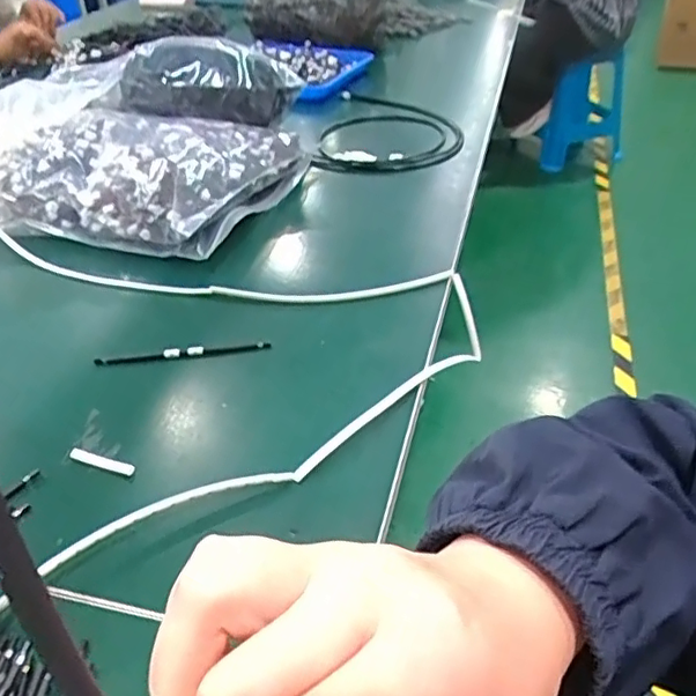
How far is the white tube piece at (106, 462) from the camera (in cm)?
50.5
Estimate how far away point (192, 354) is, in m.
0.603
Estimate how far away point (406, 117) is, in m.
1.041
